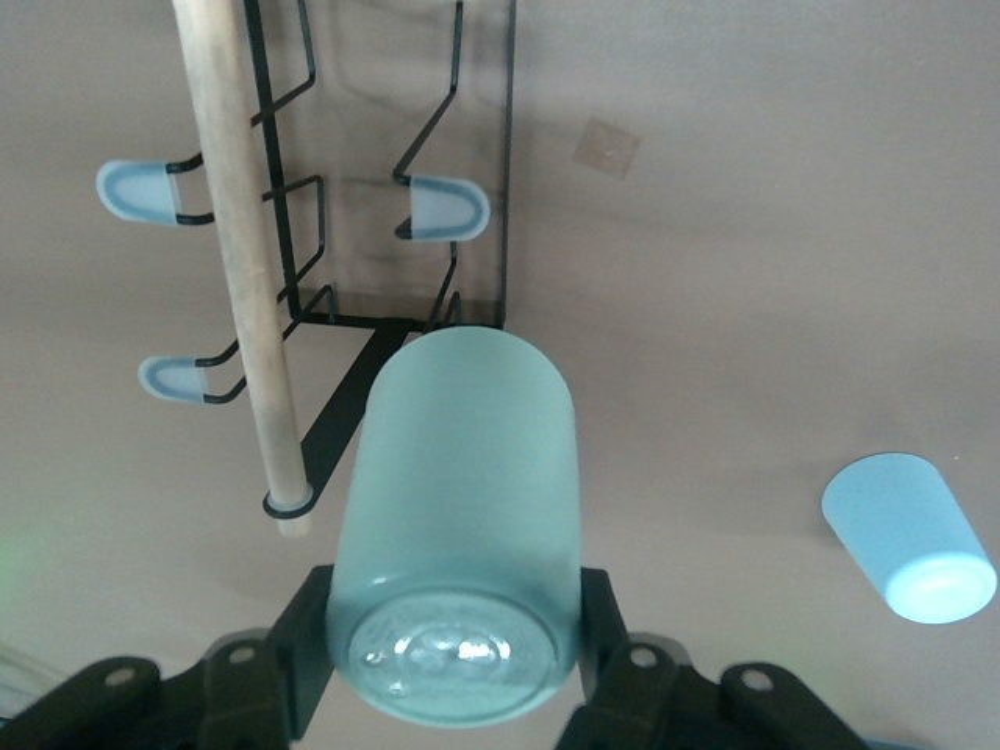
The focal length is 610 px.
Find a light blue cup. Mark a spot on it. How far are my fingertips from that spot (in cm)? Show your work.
Where the fingertips would meet: pixel (464, 597), depth ≈ 16.4 cm
Light blue cup: pixel (910, 538), depth ≈ 34.4 cm
Forward = object depth − fingertip depth = 34.4 − 16.4 = 18.0 cm
Right of the fingertips ≈ 24.4 cm
Down from the fingertips ≈ 3.3 cm
Straight-line distance = √(forward² + right² + down²) = √(18.0² + 24.4² + 3.3²) = 30.5 cm
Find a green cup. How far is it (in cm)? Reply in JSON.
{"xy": [460, 514], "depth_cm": 13.8}
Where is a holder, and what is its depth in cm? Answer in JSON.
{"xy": [449, 210], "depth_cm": 19.1}
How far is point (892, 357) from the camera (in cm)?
35.9
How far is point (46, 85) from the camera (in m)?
0.326
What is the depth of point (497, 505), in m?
0.141
